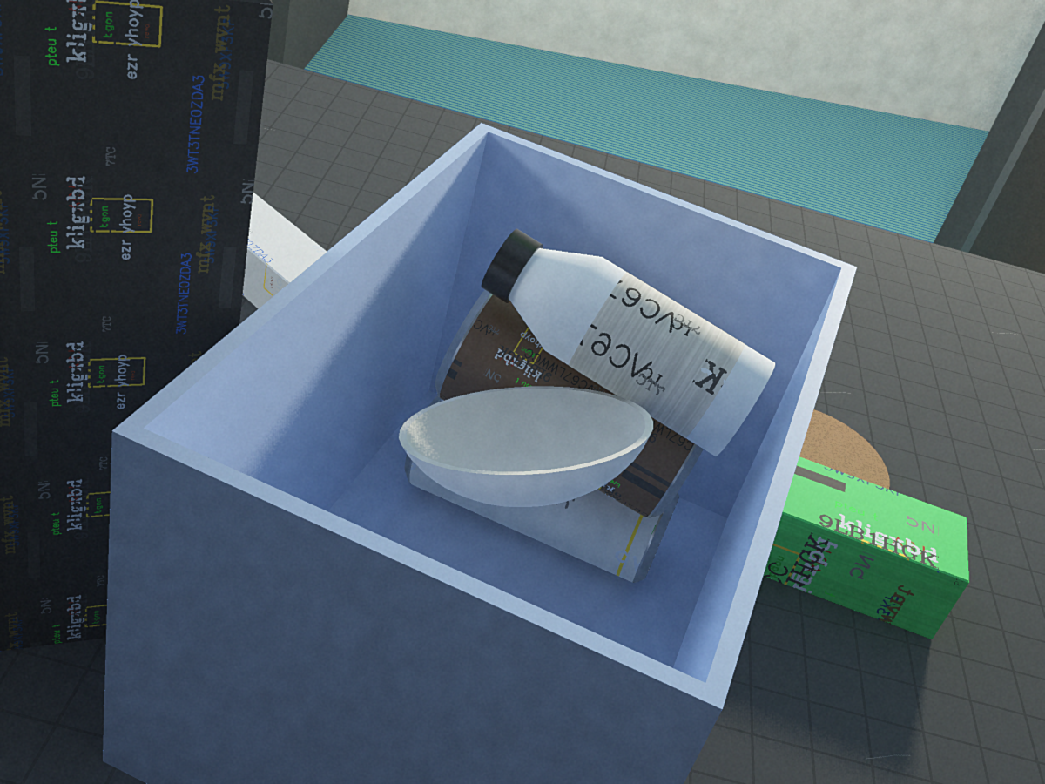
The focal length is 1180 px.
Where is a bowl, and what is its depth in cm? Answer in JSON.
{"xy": [526, 442], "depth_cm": 51.5}
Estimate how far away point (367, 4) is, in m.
3.480
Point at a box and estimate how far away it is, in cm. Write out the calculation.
Position in the image: (870, 549)
Endpoints: (851, 609), (894, 491)
Size in pixels = sqrt((894 - 851)**2 + (609 - 491)**2) = 126 px
True size ~ 6.8 cm
Depth = focal length * true size / size in pixels = 1180 * 6.8 / 126 = 63.7 cm
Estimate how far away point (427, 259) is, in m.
0.583
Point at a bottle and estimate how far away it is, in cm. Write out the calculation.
Position in the image: (631, 339)
Endpoints: (495, 256), (749, 412)
Size in pixels = sqrt((749 - 495)**2 + (412 - 256)**2) = 298 px
True size ~ 12.4 cm
Depth = focal length * true size / size in pixels = 1180 * 12.4 / 298 = 49.1 cm
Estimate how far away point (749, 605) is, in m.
0.366
